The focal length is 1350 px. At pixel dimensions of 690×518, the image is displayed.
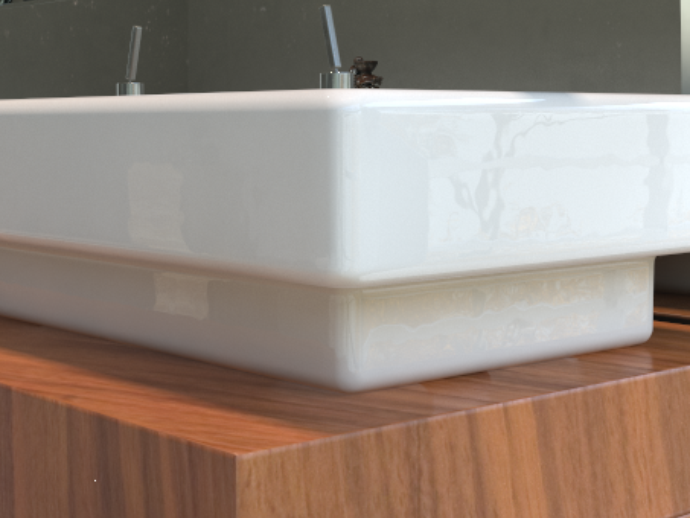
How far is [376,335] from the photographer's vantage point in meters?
0.67

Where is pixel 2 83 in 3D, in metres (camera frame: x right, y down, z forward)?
(-0.42, -0.21, 1.61)

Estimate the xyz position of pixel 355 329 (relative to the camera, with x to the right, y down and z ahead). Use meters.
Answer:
(0.00, 0.03, 0.66)

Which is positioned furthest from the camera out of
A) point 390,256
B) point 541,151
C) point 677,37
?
point 677,37

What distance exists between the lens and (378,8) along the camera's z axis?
3.70ft

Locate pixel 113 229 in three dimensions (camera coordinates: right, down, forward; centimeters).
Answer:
(-12, -2, 71)

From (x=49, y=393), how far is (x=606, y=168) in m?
0.30

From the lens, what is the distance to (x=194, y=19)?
1318mm

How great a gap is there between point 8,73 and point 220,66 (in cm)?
42

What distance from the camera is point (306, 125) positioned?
59 cm

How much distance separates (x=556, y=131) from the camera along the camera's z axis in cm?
67

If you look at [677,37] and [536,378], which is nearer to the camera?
[536,378]

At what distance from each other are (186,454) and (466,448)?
0.14 m

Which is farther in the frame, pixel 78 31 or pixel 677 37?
pixel 78 31

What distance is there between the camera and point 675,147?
742 millimetres

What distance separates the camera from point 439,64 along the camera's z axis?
3.55 ft

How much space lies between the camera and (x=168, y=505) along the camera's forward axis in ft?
1.92

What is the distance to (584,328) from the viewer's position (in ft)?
2.55

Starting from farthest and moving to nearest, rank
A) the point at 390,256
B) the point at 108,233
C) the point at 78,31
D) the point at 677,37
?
the point at 78,31 > the point at 677,37 > the point at 108,233 > the point at 390,256

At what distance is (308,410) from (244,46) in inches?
27.1

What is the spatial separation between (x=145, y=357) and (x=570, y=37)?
413mm

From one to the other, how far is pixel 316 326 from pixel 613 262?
21 cm

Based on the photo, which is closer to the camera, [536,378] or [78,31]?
[536,378]
